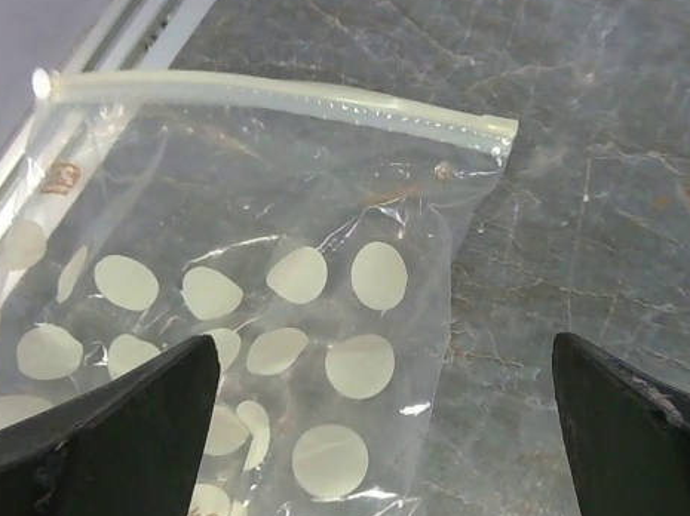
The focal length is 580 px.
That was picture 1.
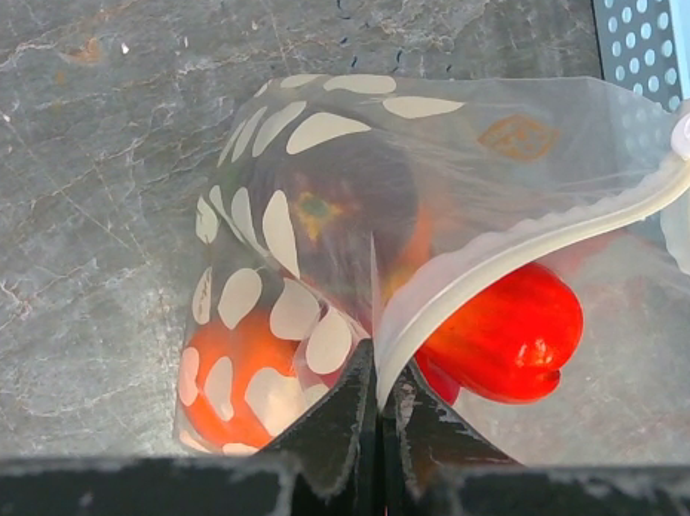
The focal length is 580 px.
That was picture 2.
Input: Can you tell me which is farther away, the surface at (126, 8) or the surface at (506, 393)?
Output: The surface at (126, 8).
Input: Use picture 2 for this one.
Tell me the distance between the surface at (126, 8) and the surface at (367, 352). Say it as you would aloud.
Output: Twenty-eight centimetres.
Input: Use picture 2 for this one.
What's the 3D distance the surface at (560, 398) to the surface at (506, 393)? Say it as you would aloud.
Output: Eighteen centimetres.
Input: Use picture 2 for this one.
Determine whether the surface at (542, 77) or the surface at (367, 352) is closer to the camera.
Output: The surface at (367, 352).
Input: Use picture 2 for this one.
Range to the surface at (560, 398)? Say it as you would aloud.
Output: Thirty-seven centimetres.
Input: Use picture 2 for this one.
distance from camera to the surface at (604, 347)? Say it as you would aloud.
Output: Thirty-seven centimetres.
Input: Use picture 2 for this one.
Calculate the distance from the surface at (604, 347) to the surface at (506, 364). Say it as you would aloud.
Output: Twenty centimetres.
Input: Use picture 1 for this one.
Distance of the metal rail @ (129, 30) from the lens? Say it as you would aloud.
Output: Thirty-two centimetres.
